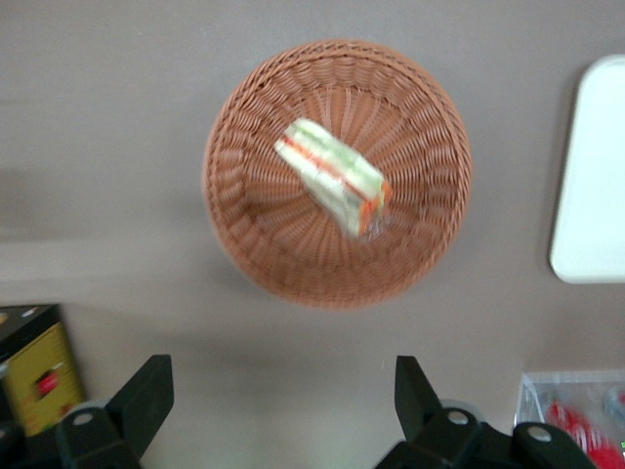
Q1. Test: the basket width greater than 5 inches?
A1. Yes

Q2. Find the depth of the sandwich. Answer in inches. Use a full sentence.
A2. The picture puts the sandwich at a depth of 14.4 inches.

Q3. depth from camera for the basket
Answer in inches. Use a full sentence.
A3. The z-distance from the camera to the basket is 17.9 inches.

